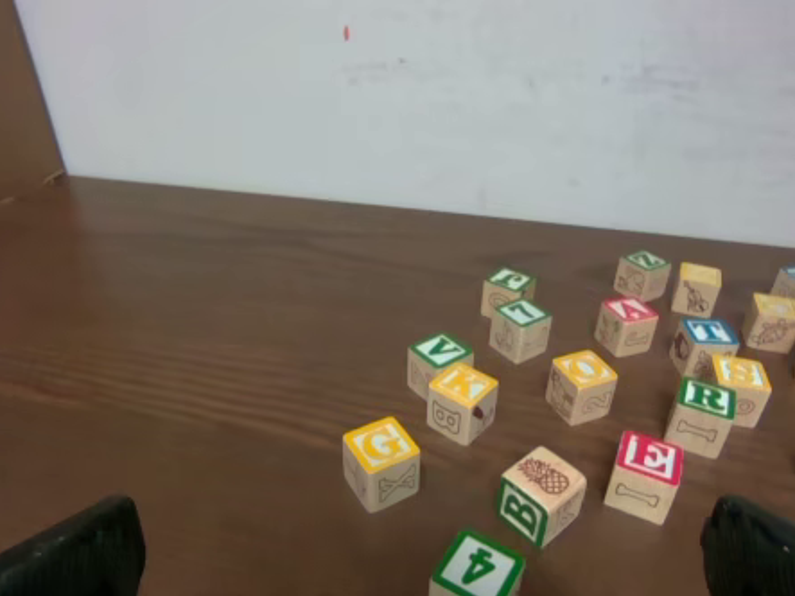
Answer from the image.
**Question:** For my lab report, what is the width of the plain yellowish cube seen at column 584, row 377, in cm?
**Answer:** 3.7 centimetres

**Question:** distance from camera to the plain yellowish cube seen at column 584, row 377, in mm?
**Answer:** 340 millimetres

